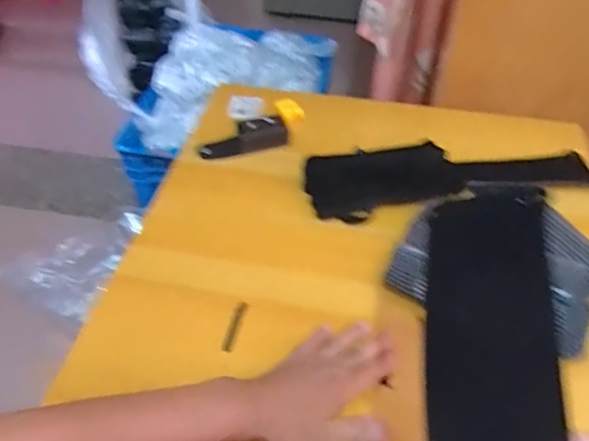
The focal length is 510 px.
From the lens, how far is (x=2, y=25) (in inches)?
77.32

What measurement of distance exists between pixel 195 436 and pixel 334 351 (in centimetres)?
16.4

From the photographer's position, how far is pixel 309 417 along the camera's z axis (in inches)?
16.63

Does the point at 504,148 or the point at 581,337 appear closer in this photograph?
the point at 581,337

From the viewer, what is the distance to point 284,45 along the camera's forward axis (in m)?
1.286

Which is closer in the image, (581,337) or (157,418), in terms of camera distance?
(157,418)

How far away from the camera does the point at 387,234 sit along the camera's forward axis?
0.640m

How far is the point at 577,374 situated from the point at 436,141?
14.46 inches

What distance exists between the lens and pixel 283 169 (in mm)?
712

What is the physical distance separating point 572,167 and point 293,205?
1.374 ft

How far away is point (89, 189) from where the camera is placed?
1.442 metres

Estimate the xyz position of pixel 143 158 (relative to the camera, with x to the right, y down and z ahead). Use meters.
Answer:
(-0.320, -0.132, 1.073)

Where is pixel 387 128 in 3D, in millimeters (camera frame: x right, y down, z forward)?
(140, -138, 762)

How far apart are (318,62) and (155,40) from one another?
26.11 inches

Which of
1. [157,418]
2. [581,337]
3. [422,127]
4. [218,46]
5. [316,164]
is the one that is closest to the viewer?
[157,418]

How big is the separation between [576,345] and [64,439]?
1.555 ft

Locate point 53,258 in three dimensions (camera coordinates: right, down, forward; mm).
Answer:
(-493, 78, 1035)

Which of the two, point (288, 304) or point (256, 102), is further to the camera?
point (256, 102)

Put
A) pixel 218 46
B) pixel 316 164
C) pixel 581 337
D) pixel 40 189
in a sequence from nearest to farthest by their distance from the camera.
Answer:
pixel 581 337, pixel 316 164, pixel 218 46, pixel 40 189

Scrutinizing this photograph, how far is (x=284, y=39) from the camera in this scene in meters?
1.293

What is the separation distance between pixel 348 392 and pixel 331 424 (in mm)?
35

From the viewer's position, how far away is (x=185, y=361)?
0.527 m

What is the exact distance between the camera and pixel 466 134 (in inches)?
29.22
